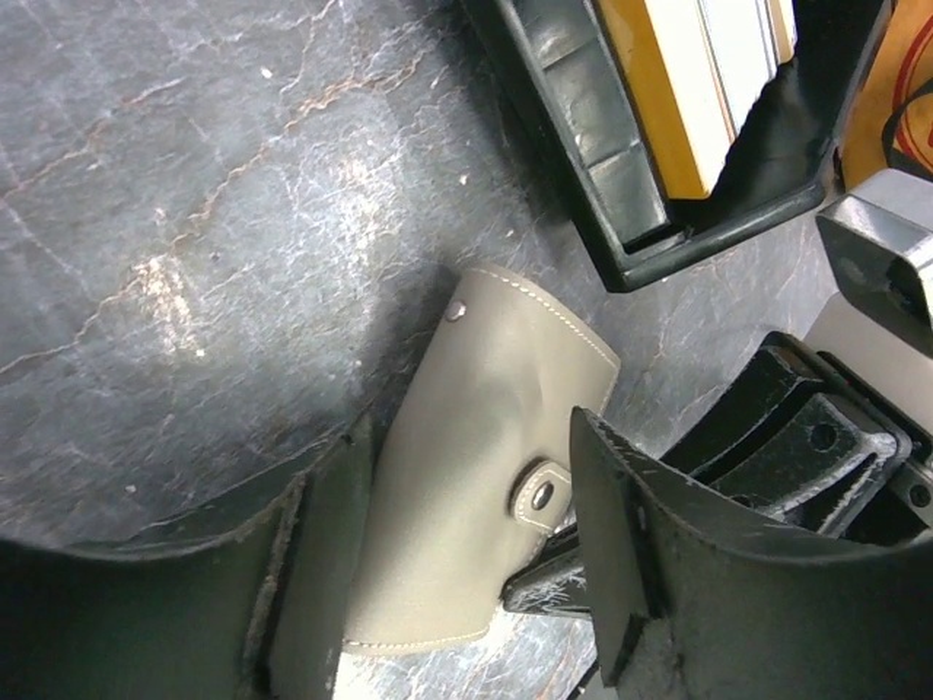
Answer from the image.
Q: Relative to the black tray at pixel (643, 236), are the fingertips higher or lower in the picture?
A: lower
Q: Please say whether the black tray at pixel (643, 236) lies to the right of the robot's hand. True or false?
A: true
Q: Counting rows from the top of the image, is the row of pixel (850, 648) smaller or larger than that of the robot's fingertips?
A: larger
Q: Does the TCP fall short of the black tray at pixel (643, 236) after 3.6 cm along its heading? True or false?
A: true
